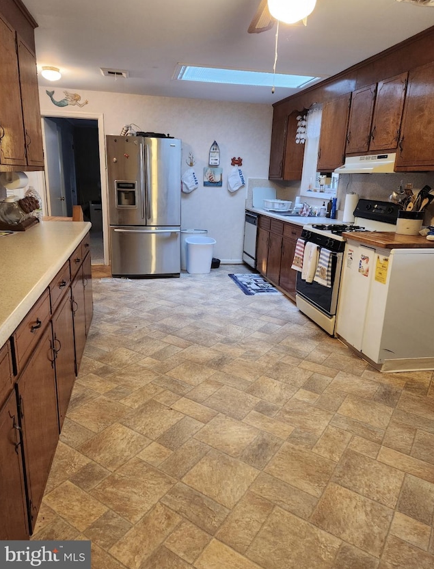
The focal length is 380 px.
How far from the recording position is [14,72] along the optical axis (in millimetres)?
2511

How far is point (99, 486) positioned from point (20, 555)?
1.90 feet

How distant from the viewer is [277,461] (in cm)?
192

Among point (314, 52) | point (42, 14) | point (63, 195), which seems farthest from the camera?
point (63, 195)

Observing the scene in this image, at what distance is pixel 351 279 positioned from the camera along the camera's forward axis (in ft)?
10.2

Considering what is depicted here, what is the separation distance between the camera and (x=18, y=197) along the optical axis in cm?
312

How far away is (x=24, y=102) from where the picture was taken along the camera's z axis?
2754mm

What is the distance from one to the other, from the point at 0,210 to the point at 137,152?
2.34 meters

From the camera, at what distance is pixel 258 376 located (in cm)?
275

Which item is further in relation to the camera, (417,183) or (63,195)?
(63,195)

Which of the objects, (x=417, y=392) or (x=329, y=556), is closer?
(x=329, y=556)

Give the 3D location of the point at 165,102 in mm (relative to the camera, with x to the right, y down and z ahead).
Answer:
(-721, -2529, 5321)

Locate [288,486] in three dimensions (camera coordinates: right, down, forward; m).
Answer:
(0.33, 0.93, 1.77)

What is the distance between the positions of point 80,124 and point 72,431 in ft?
24.8

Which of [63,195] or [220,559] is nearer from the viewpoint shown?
[220,559]

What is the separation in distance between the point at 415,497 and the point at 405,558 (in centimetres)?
34

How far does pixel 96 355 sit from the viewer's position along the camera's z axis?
9.71 ft

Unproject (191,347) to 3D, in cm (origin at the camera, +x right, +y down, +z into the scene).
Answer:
(-21, 52, 316)

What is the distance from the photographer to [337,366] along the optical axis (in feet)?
9.59

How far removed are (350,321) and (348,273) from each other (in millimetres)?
393

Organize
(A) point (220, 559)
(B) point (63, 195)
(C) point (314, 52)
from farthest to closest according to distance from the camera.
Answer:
1. (B) point (63, 195)
2. (C) point (314, 52)
3. (A) point (220, 559)

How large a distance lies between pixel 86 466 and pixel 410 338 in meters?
2.31

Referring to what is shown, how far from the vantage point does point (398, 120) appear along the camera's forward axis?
307 cm
